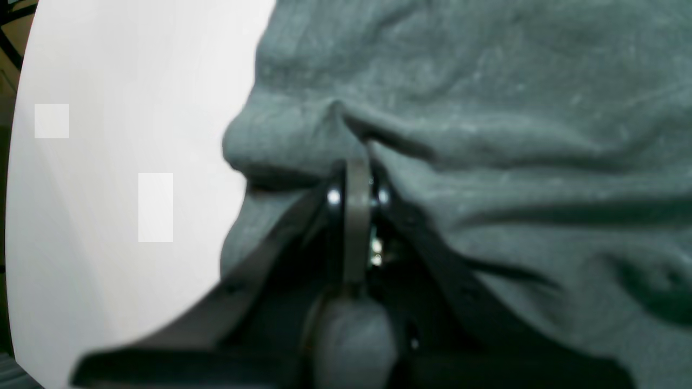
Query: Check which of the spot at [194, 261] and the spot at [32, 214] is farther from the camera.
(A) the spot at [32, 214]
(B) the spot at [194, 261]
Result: A
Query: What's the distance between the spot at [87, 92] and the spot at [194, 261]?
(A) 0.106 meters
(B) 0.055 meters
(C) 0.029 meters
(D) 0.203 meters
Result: A
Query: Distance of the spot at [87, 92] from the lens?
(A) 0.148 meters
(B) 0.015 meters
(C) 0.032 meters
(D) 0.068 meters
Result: A
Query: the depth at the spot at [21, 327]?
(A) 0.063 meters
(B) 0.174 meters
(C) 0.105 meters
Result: B
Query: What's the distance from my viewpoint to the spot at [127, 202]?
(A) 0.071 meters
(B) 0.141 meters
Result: B
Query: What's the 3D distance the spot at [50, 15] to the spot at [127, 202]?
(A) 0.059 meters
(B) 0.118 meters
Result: B
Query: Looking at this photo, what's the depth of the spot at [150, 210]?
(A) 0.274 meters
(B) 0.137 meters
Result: B
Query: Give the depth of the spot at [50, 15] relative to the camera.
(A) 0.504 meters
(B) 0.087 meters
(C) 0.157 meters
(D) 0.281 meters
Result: C
